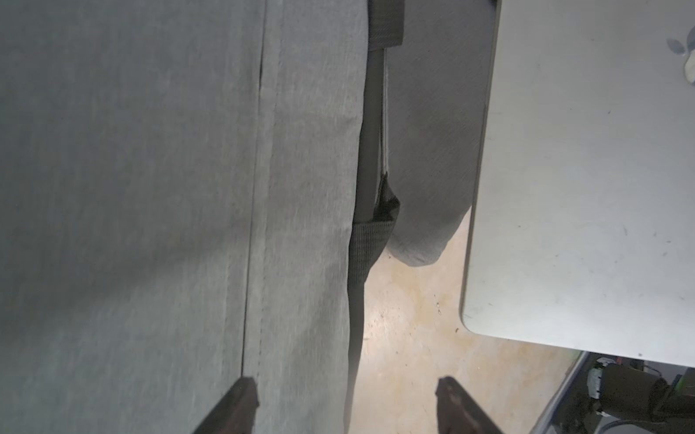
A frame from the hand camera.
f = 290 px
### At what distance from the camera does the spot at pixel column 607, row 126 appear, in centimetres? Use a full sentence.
Measured from the camera, the spot at pixel column 607, row 126 is 16.5 centimetres away.

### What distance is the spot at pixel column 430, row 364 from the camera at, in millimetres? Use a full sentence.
In this image, the depth of the spot at pixel column 430, row 364 is roughly 287 millimetres.

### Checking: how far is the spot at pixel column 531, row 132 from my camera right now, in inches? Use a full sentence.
From where the picture was taken, the spot at pixel column 531, row 132 is about 6.6 inches away.

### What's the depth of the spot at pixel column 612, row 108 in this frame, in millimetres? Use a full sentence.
In camera coordinates, the spot at pixel column 612, row 108 has a depth of 165 millimetres.

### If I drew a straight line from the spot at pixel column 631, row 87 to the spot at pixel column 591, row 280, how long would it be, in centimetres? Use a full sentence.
Taking depth into account, the spot at pixel column 631, row 87 and the spot at pixel column 591, row 280 are 9.9 centimetres apart.

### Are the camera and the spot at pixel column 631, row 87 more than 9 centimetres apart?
yes

